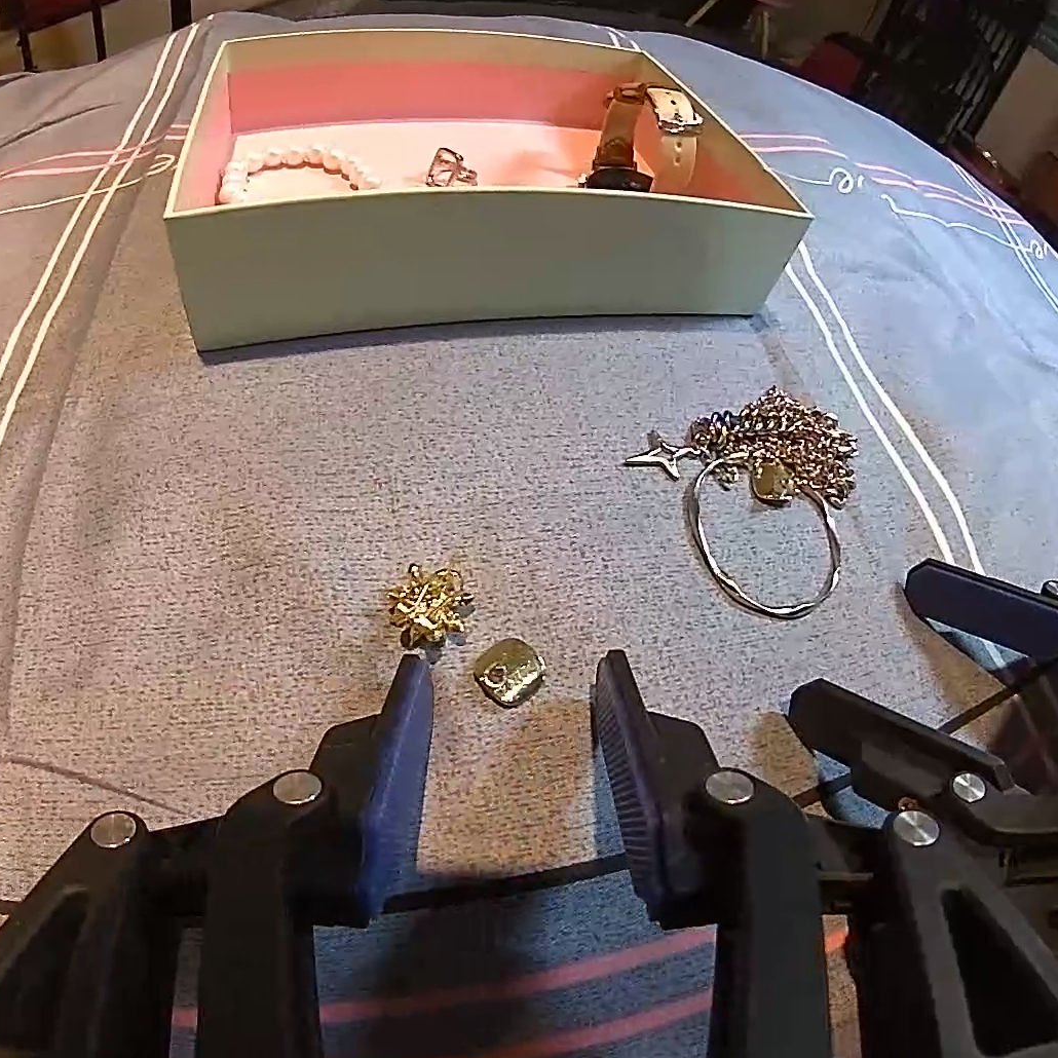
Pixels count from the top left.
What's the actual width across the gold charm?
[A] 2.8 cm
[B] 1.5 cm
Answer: [B] 1.5 cm
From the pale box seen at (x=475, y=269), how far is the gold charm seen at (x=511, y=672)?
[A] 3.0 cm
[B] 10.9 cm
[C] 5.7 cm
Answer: [B] 10.9 cm
